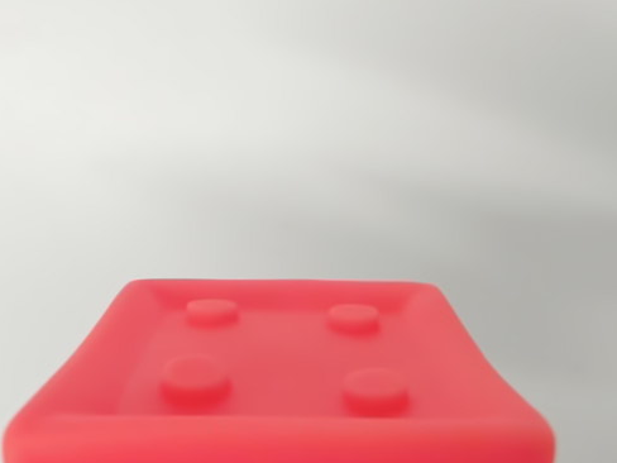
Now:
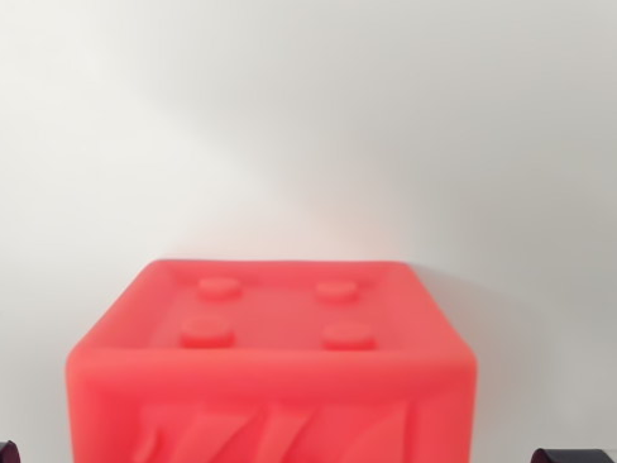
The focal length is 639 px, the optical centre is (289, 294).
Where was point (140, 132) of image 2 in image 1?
[24, 48]
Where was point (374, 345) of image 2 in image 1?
moved
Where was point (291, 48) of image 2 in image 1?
out of view
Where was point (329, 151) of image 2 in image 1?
[124, 24]
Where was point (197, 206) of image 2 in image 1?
[68, 80]
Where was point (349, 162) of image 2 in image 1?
[137, 27]
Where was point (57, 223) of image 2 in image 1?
out of view
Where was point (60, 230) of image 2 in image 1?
[2, 118]
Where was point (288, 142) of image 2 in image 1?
[101, 27]
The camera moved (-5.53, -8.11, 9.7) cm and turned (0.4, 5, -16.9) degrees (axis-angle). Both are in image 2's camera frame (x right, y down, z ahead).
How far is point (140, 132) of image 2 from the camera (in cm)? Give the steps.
In image 1: (24, 48)
Lens distortion: small
Corrected for the turn = (24, 48) rotated by (-0.4, -5, 16.9) degrees = (45, -32)
Disparity in y = -32 − 132 = -164 px
Pixels from centre = -32 − 294 = -326 px
Depth = (focal length × move down − pixels from centre × move ahead) ÷ disparity = (639 × (-8.11) − (-326) × 9.7) ÷ (-164) = (-5182.29 − (-3162.2)) ÷ (-164) = -2020.09 ÷ (-164) = 12.3 cm
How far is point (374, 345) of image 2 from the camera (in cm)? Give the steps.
In image 1: it moved, so can't triangulate
Depth by eye ≈ 8.9 cm
